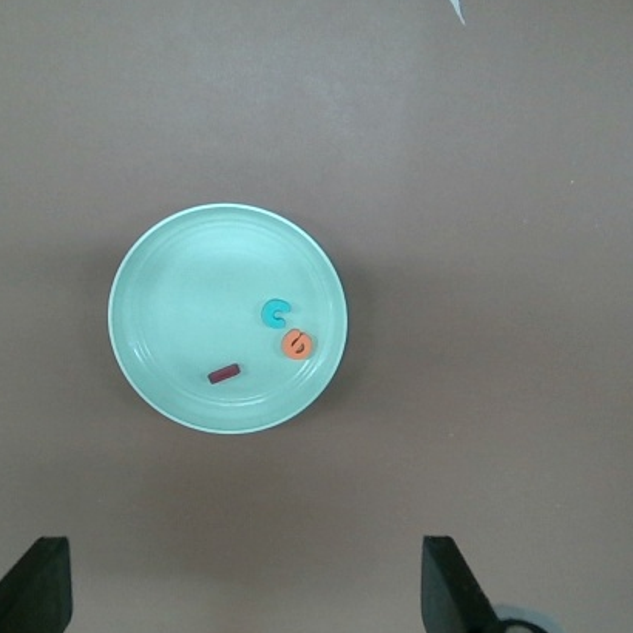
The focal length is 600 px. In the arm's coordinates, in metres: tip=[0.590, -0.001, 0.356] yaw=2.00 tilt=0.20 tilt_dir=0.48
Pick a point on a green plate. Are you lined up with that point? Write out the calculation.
Green plate: at (179, 294)
Spot straight below the gripper: (267, 275)
Gap right in the picture ≈ -0.076 m
Gap up in the picture ≈ -0.014 m
Picture right, in the arm's axes = (cos(yaw), sin(yaw)) = (cos(2.00), sin(2.00)) = (-0.416, 0.909)
Picture up, in the arm's axes = (-sin(yaw), cos(yaw)) = (-0.909, -0.416)
Move = gap right * picture right + gap up * picture up = -0.076 * (-0.416, 0.909) + (-0.014) * (-0.909, -0.416) = (0.044, -0.063) m
Target = tip + move = (0.590, -0.001) + (0.044, -0.063) = (0.634, -0.064) m
Length of the move = sqrt(0.044^2 + (-0.063)^2) = 0.077 m
Lined up (within 0.02 m)? 0.077 >= 0.02, so no
